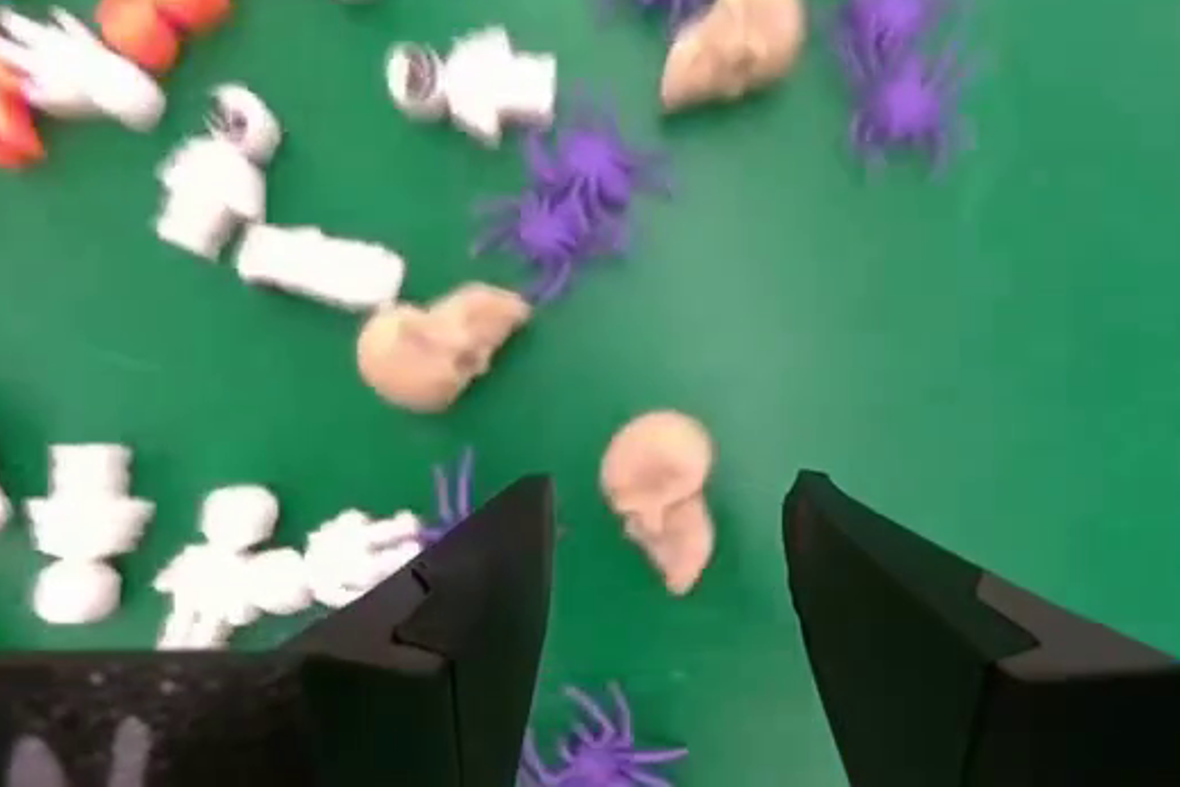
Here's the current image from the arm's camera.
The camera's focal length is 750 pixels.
1. Could a parallel gripper set to 0.033 m close around the beige skull seen at (660,490)?
[A] Yes [B] No
[A] Yes
2. Longest visible extent of the beige skull seen at (660,490)?
0.03 m
